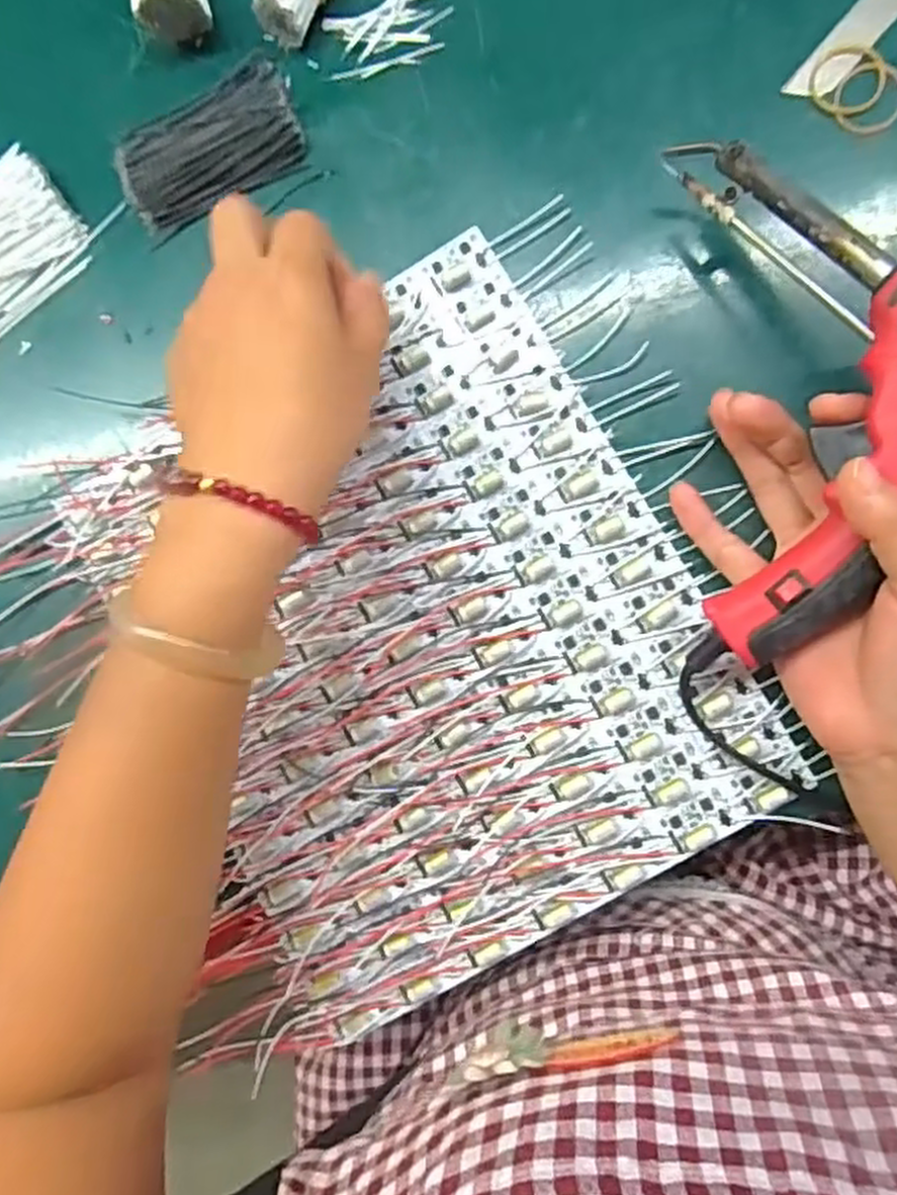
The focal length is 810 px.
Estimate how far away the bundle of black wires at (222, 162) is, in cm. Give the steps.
Edge pixels: (127, 202), (292, 102)
Real size ≈ 9.1 cm
Apparent size = √((292 − 127)² + (202 − 102)²) = 193 px
Distance = focal length × real size / apparent size = 810 × 9.1 / 193 = 38.2 cm
